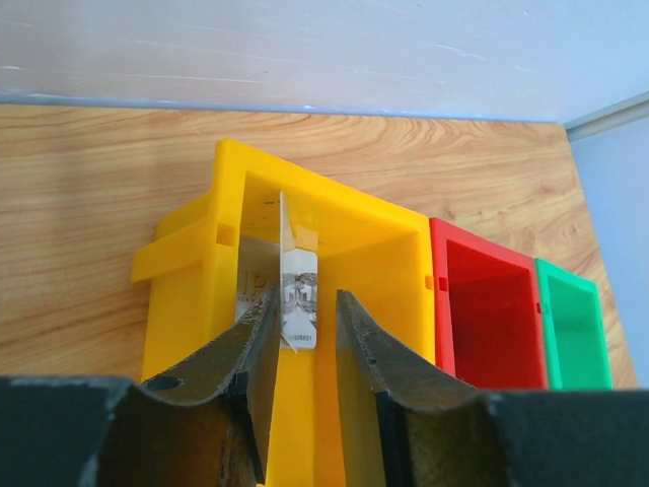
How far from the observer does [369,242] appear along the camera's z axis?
0.753ft

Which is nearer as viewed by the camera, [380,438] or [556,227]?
[380,438]

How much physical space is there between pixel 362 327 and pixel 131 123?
162mm

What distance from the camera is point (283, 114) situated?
27.8 centimetres

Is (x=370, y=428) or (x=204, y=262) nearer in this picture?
(x=370, y=428)

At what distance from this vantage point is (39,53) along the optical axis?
155mm

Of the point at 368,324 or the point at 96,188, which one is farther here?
the point at 96,188

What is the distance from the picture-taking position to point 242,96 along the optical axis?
245 mm

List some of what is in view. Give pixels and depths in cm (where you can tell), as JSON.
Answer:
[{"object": "yellow bin", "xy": [361, 233], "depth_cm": 21.9}, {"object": "silver credit card", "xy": [301, 285]}]

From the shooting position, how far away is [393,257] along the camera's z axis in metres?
0.221

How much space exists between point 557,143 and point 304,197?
58.2 centimetres

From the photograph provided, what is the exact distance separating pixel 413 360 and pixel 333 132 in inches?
9.43

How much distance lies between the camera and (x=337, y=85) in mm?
273

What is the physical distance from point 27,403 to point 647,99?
79.0 centimetres

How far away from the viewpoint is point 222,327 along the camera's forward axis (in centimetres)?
13.4

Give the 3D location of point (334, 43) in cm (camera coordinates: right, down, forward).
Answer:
(0.5, -9.8, 21.6)

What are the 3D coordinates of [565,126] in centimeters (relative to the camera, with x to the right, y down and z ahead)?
(36.9, -17.9, 68.1)

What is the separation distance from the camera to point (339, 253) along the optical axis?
0.247m
